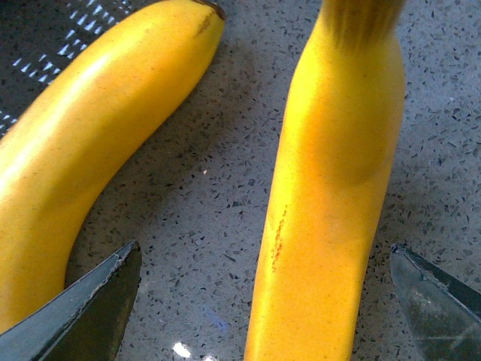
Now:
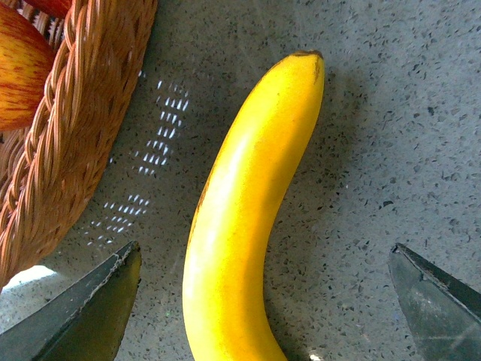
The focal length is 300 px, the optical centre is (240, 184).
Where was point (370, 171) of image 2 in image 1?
[234, 164]
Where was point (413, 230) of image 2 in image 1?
[251, 241]
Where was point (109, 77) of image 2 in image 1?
out of view
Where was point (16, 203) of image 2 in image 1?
out of view
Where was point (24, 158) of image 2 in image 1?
out of view
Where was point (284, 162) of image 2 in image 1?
[131, 115]
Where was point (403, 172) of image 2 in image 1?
[264, 178]
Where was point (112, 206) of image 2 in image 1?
out of view
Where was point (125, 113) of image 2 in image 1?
out of view
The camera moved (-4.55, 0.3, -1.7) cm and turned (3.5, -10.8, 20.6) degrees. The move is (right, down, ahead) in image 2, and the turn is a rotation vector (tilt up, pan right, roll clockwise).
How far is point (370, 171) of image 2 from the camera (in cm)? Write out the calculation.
Match in image 1: (234, 164)
Lens distortion: small
With the camera's turn undone = (234, 164) rotated by (-3.5, 10.8, -20.6) degrees = (286, 175)
Parallax in x = 286 - 370 = -84 px
Pixels from centre = 286 - 240 = 46 px
Depth = (focal length × move right - pixels from centre × move ahead) / parallax = (300 × (-4.55) - 46 × (-1.7)) / (-84) = (-1365 - (-78.2)) / (-84) = -1286.8 / (-84) = 15.3 cm
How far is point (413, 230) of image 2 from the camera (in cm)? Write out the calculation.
Match in image 1: (251, 241)
Lens distortion: small
With the camera's turn undone = (251, 241) rotated by (-3.5, 10.8, -20.6) degrees = (332, 244)
Parallax in x = 332 - 413 = -81 px
Pixels from centre = 332 - 240 = 92 px
Depth = (focal length × move right - pixels from centre × move ahead) / parallax = (300 × (-4.55) - 92 × (-1.7)) / (-81) = (-1365 - (-156.4)) / (-81) = -1208.6 / (-81) = 14.9 cm
